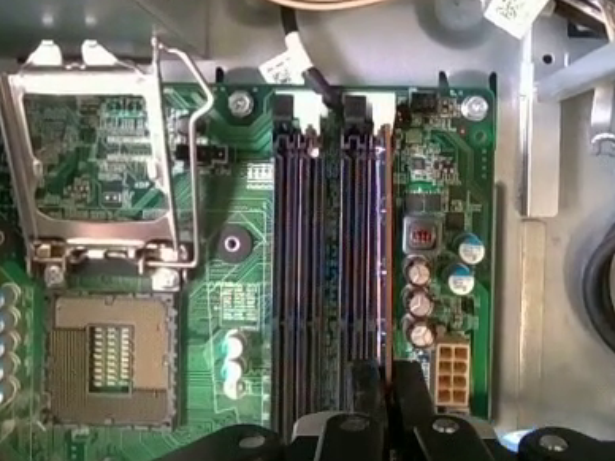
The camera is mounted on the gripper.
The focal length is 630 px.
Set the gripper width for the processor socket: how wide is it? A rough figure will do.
To fit around the processor socket, the fingers should spread 41 millimetres.
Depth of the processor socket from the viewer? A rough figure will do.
In camera coordinates, the processor socket has a depth of 196 millimetres.
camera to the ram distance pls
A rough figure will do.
In this image, the depth of the ram is roughly 184 millimetres.
